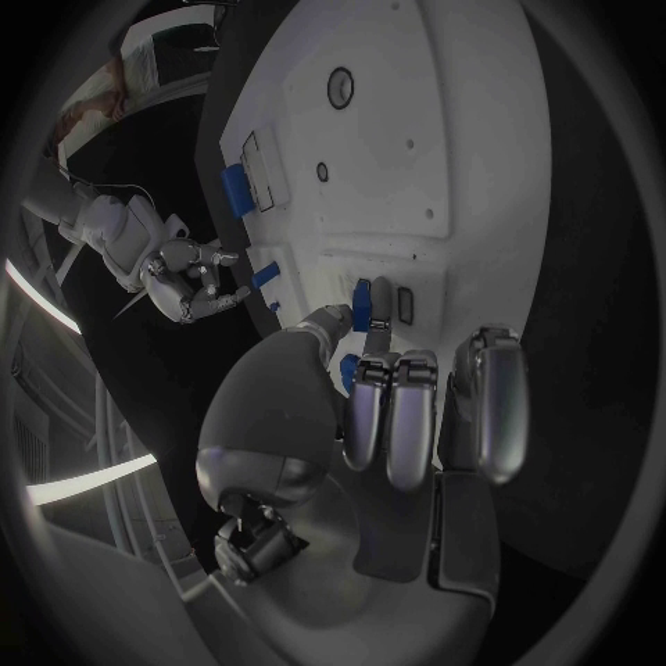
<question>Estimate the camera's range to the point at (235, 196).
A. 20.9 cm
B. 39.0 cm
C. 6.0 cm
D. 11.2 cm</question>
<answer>A</answer>
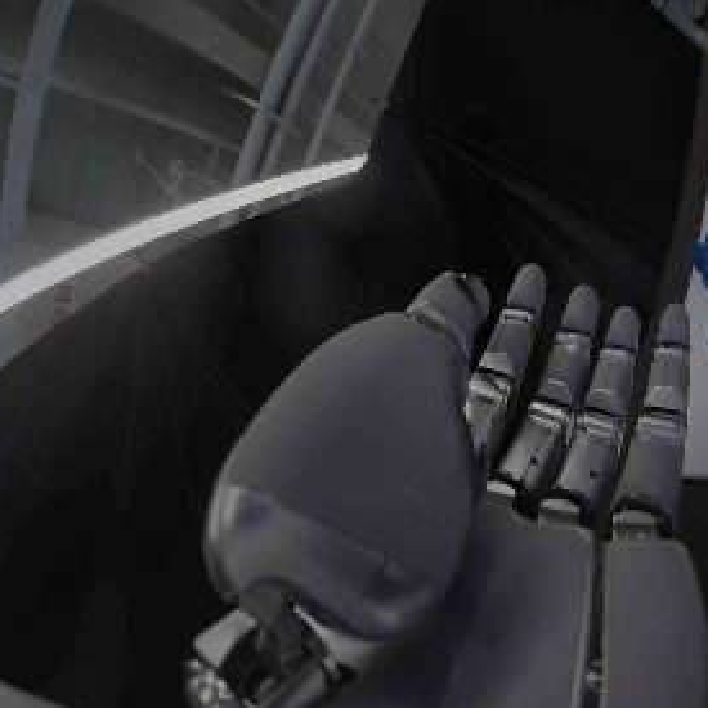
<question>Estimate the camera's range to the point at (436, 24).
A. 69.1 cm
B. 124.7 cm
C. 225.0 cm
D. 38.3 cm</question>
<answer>B</answer>
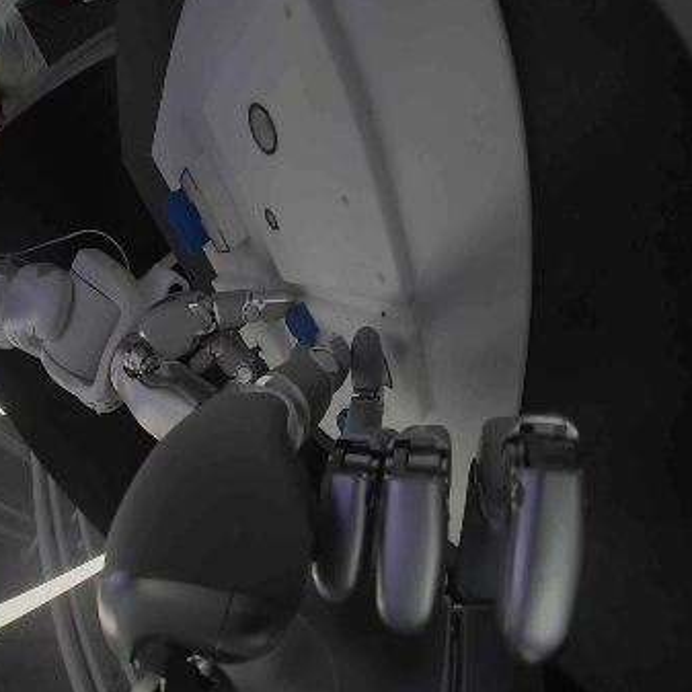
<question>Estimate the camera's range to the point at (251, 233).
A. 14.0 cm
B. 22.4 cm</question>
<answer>B</answer>
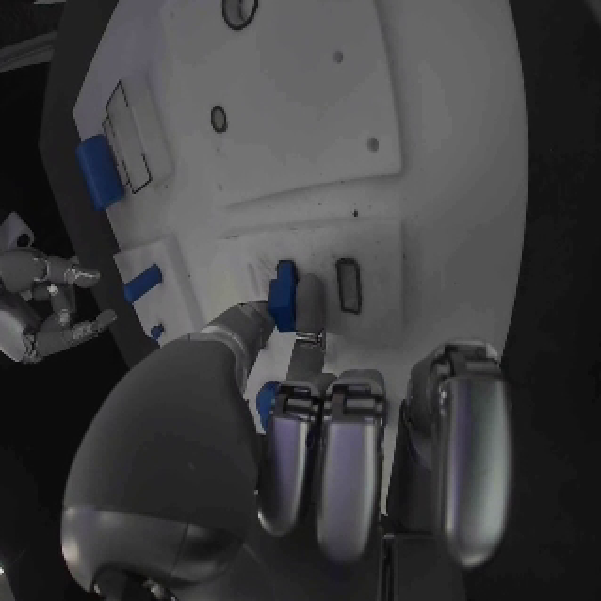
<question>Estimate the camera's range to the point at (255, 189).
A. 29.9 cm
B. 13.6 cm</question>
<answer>B</answer>
